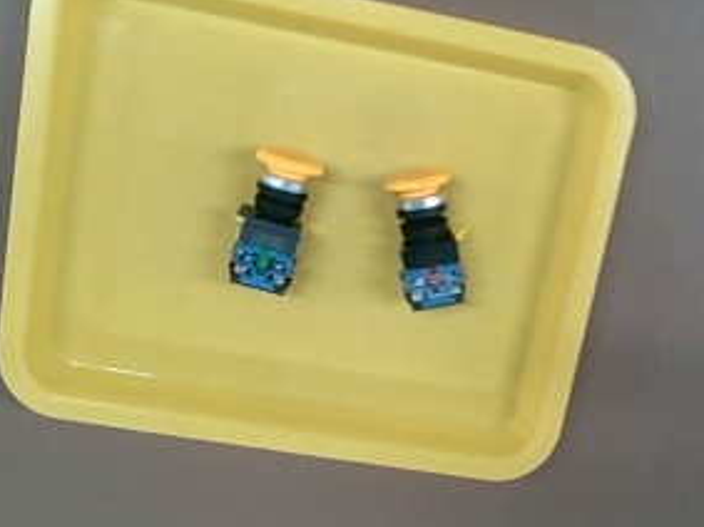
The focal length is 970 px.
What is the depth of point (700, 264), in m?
0.602
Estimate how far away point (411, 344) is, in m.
0.597
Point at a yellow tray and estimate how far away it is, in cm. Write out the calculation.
Pixel: (167, 65)
Opposite edges: (14, 167), (593, 283)
Apparent size = sqrt((593 - 14)**2 + (283 - 167)**2) = 591 px
True size ~ 33.1 cm
Depth = focal length * true size / apparent size = 970 * 33.1 / 591 = 54.3 cm
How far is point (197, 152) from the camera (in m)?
0.554
